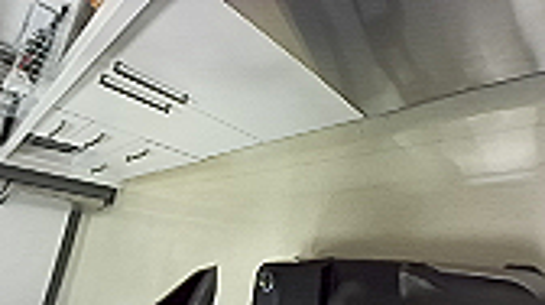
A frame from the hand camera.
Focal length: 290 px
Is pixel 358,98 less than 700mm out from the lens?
no

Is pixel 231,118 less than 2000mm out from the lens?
yes

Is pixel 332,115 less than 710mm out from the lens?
no

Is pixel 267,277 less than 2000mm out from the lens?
yes

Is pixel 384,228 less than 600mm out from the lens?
no

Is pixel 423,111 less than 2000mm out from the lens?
yes

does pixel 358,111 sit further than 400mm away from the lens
yes

